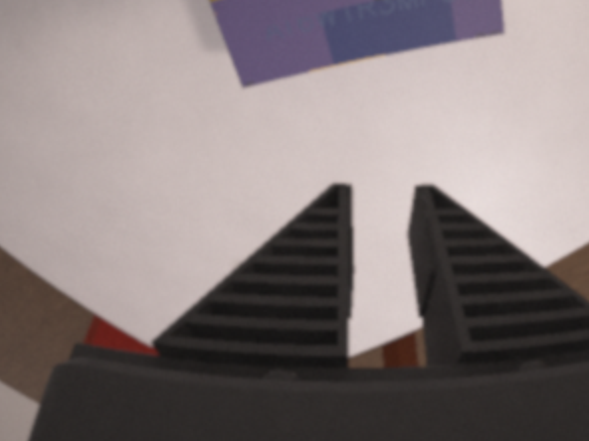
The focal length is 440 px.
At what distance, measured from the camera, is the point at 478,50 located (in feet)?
0.86

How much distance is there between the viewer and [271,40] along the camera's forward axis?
0.716ft

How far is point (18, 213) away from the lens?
0.43m

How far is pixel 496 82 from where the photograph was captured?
0.28 metres

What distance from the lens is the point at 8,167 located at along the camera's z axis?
1.249 feet

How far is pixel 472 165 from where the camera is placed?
1.078ft

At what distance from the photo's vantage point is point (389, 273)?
42.6 cm

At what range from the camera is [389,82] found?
28.7 centimetres
